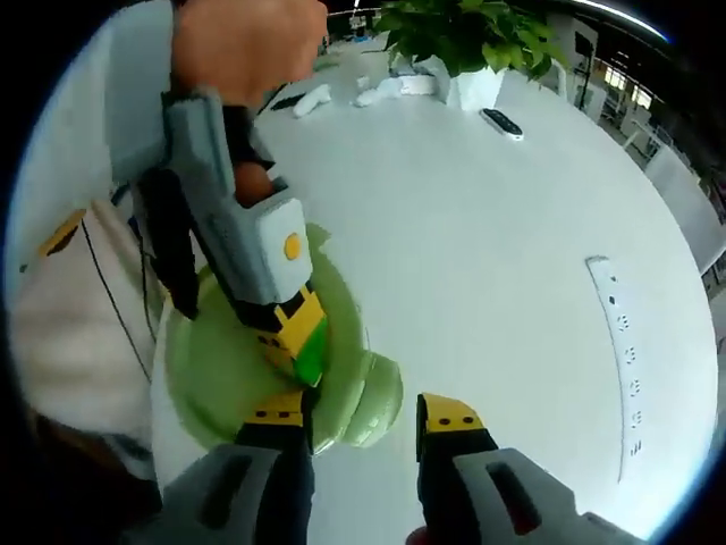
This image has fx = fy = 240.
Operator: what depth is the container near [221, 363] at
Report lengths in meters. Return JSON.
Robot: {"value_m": 0.130}
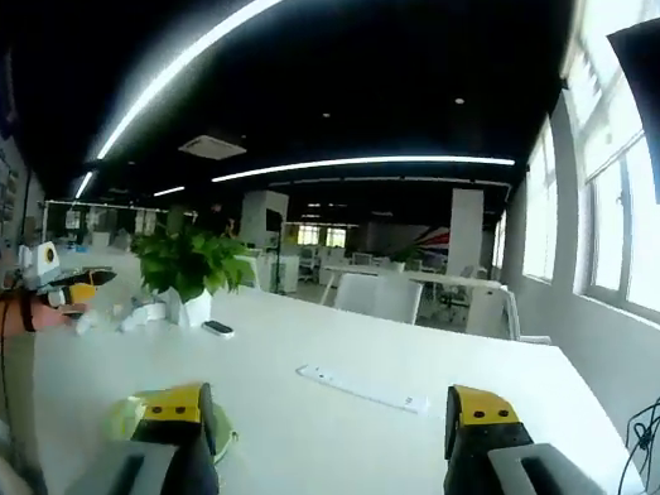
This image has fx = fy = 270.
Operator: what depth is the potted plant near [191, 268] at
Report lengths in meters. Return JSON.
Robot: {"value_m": 0.692}
